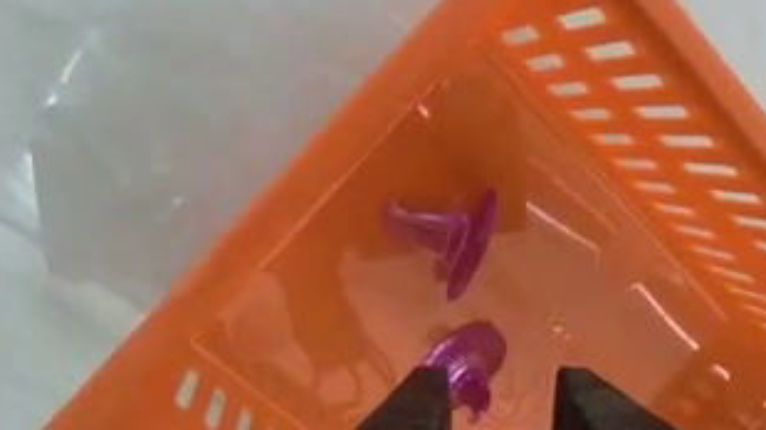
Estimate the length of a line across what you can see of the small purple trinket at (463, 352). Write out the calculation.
Actual span ≈ 1.5 cm
Edge pixels: (448, 334), (490, 383)
Span in pixels = √((490 − 448)² + (383 − 334)²) = 65 px
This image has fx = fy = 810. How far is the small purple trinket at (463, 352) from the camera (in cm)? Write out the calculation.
Distance from the camera = focal length × actual span ÷ span in pixels = 810 × 1.5 ÷ 65 = 18.7 cm
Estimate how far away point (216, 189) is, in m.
0.162
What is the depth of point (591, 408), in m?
0.091
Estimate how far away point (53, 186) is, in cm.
15.5
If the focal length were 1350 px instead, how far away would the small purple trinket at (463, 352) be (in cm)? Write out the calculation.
Distance from the camera = focal length × actual span ÷ span in pixels = 1350 × 1.5 ÷ 65 = 31.2 cm
